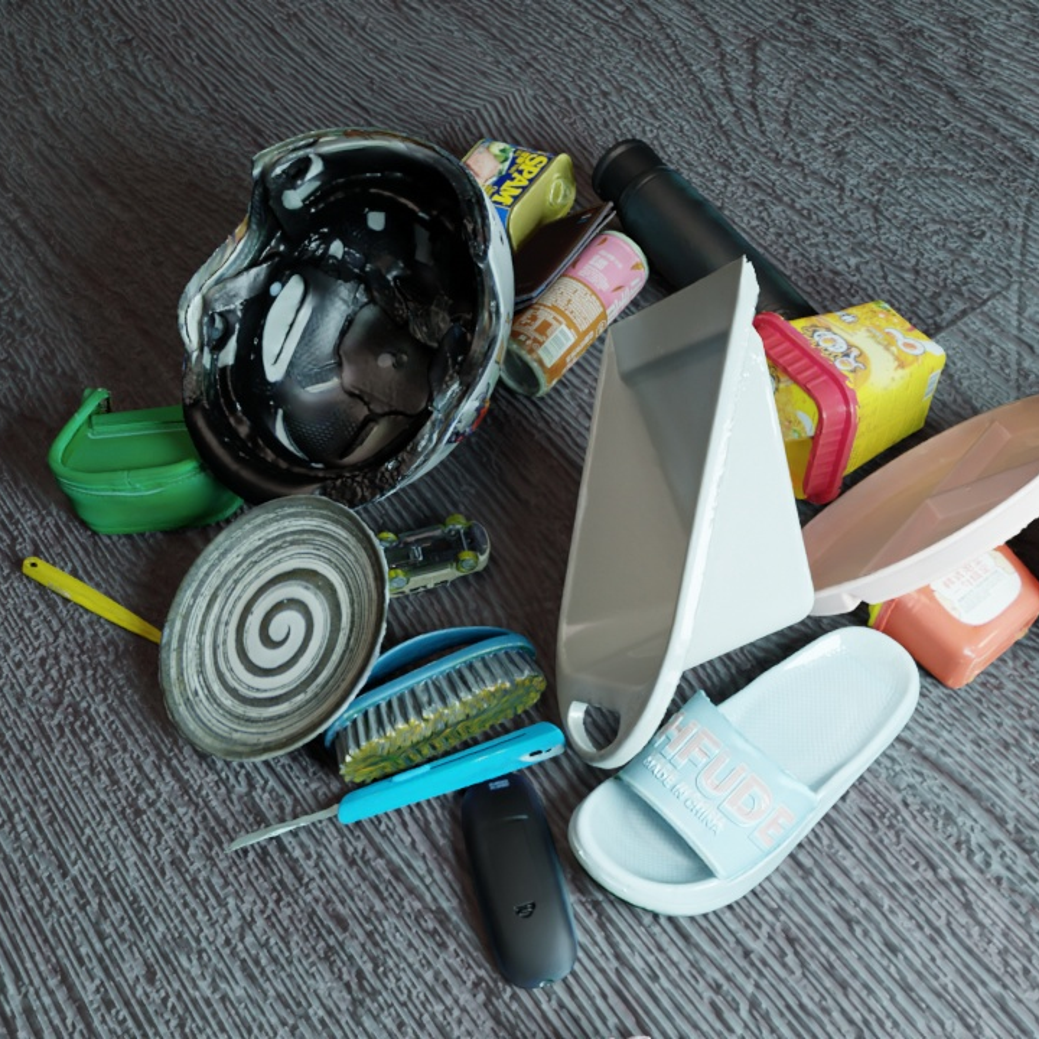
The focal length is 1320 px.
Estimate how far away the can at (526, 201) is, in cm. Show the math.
Opposite edges: (481, 139), (533, 231)
Physical size across the view ≈ 9.1 cm
Size in the image = √((533 - 481)² + (231 - 139)²) = 106 px
Depth = focal length · physical size / size in the image = 1320 · 9.1 / 106 = 113.3 cm
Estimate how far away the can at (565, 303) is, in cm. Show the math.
Opposite edges: (636, 243), (504, 383)
Physical size across the view ≈ 15.1 cm
Size in the image = √((636 - 504)² + (383 - 243)²) = 192 px
Depth = focal length · physical size / size in the image = 1320 · 15.1 / 192 = 103.8 cm
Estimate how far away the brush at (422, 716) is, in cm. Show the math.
Opposite edges: (325, 746), (531, 643)
Physical size across the view ≈ 14.6 cm
Size in the image = √((531 - 325)² + (746 - 643)²) = 230 px
Depth = focal length · physical size / size in the image = 1320 · 14.6 / 230 = 83.8 cm
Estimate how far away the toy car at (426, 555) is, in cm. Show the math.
Opposite edges: (386, 563), (489, 539)
Physical size across the view ≈ 7.4 cm
Size in the image = √((489 - 386)² + (563 - 539)²) = 106 px
Depth = focal length · physical size / size in the image = 1320 · 7.4 / 106 = 92.2 cm
